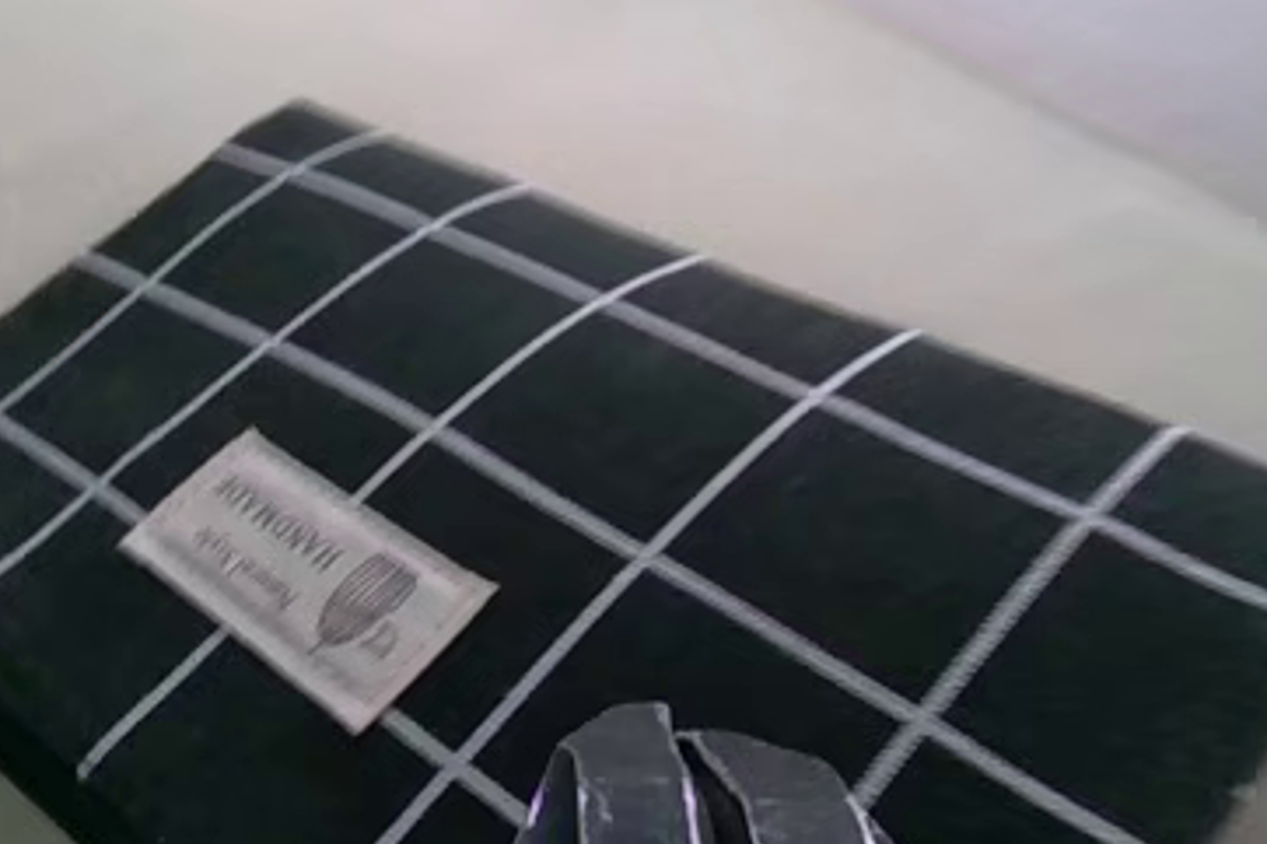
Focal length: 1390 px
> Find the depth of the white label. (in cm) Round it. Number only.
18
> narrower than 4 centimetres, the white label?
yep
